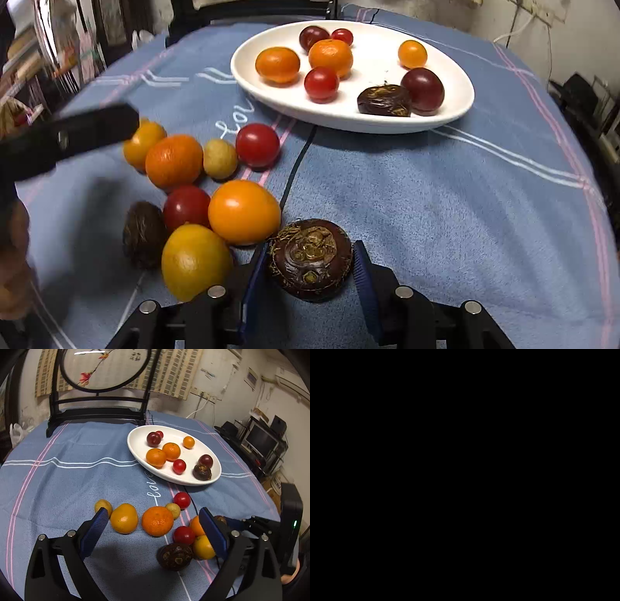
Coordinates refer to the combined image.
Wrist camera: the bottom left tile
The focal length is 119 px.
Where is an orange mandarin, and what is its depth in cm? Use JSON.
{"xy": [157, 521], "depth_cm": 14.4}
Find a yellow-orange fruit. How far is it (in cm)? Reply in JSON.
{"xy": [124, 518], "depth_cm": 13.7}
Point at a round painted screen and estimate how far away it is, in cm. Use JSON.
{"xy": [97, 397], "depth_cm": 30.0}
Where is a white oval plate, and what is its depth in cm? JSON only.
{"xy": [139, 450], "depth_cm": 28.6}
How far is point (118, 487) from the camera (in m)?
0.20
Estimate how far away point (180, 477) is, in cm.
25.2
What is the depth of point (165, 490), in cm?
22.7
